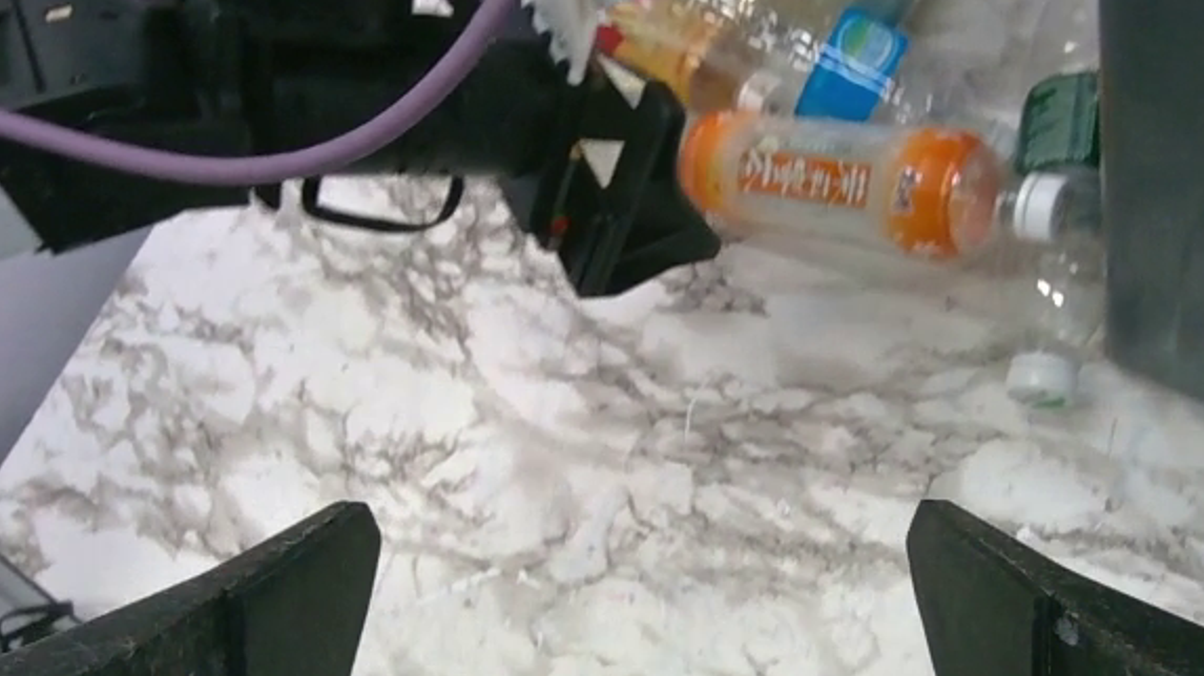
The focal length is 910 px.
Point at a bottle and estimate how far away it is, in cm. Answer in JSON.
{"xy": [866, 185], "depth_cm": 45.1}
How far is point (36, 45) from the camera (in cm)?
28.6
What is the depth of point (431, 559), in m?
0.561
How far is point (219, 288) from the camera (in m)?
0.713
